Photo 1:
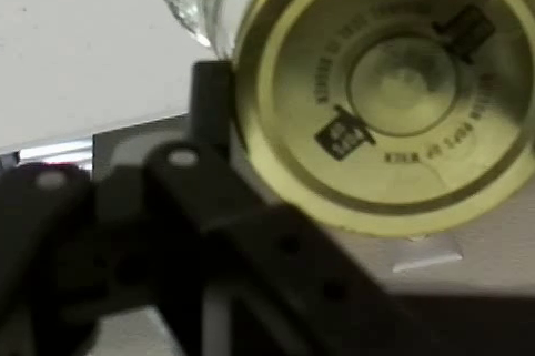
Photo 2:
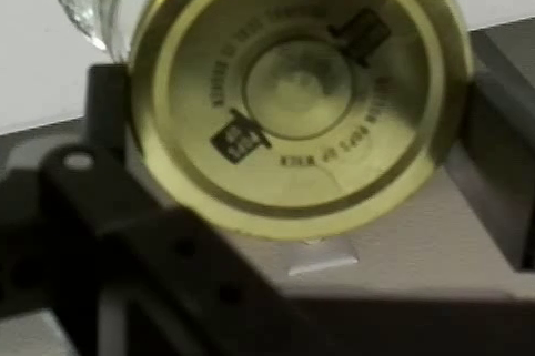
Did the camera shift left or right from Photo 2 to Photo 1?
left
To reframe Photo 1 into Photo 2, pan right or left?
right
